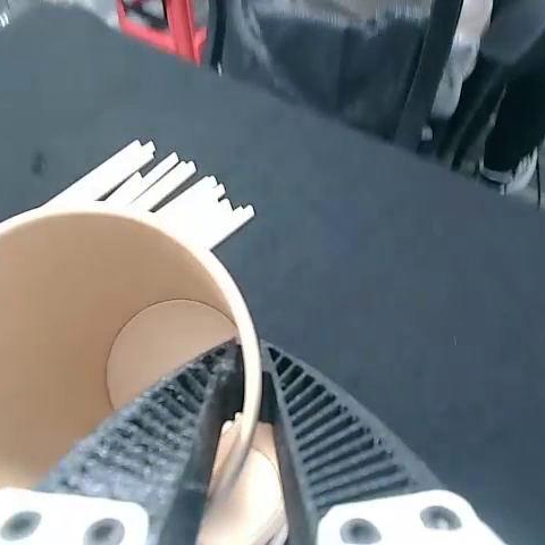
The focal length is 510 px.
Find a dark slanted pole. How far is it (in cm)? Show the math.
Location: (439, 68)
Edges: (416, 69), (442, 76)
Size in the image = sqrt((442 - 416)^2 + (76 - 69)^2) = 27 px
True size ≈ 3.7 cm
Distance from the camera = focal length * true size / size in the image = 510 * 3.7 / 27 = 69.9 cm
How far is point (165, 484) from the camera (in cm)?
8.5
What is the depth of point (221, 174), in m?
0.492
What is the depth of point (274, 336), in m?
0.408
